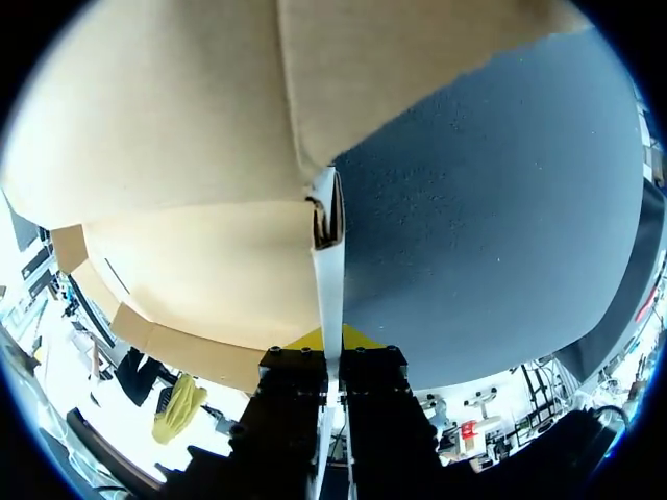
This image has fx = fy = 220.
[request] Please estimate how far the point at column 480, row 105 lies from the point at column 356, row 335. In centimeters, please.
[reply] 13.6cm
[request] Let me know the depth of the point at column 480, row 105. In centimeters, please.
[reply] Depth: 7.8cm.
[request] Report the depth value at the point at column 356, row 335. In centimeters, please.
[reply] Depth: 9.8cm.
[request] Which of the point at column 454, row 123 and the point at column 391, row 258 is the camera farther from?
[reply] It's the point at column 391, row 258.
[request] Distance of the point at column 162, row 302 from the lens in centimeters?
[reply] 13.5cm from the camera.
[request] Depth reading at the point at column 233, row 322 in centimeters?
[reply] Depth: 13.3cm.
